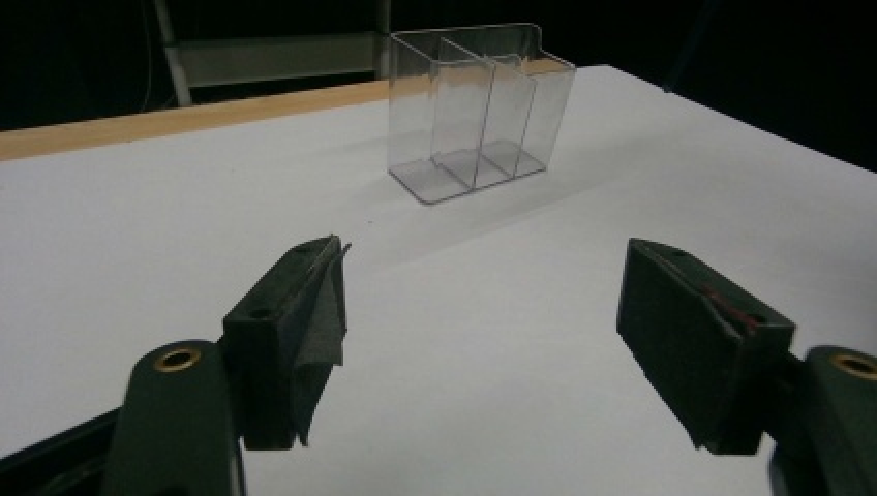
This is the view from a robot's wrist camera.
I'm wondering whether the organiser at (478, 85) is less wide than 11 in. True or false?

true

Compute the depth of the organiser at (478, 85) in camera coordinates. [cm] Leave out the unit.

28.3

